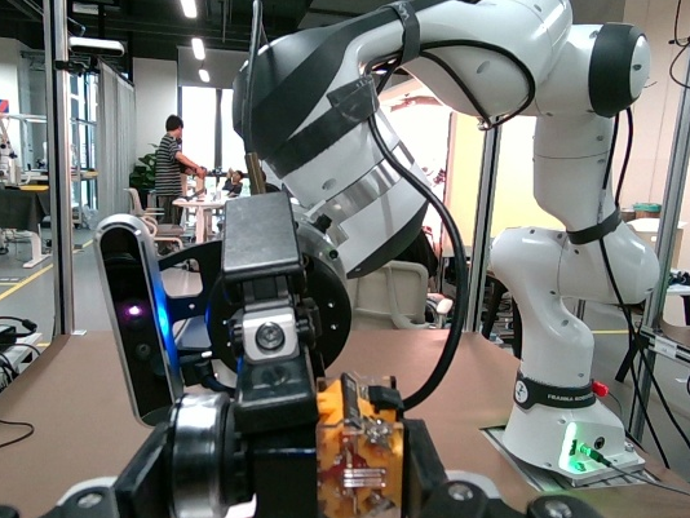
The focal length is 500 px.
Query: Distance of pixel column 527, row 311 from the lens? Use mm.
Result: Looks like 866 millimeters.
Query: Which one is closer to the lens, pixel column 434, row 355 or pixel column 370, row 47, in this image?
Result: The closer one is pixel column 370, row 47.
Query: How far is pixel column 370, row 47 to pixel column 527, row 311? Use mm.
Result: The distance is about 607 millimeters.
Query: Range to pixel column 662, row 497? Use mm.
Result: Maybe 817 millimeters.
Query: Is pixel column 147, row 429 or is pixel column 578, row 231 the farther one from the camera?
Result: Pixel column 147, row 429 is the farther one.
